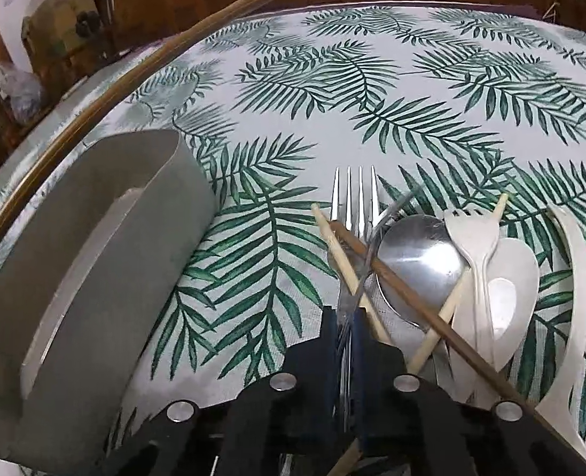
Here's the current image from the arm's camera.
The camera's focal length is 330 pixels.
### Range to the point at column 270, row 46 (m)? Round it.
0.41

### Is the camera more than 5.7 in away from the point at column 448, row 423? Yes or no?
No

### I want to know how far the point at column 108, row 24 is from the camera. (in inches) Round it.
55

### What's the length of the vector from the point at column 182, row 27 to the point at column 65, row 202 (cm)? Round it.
153

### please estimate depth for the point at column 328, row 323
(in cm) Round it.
11

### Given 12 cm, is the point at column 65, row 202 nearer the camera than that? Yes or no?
No

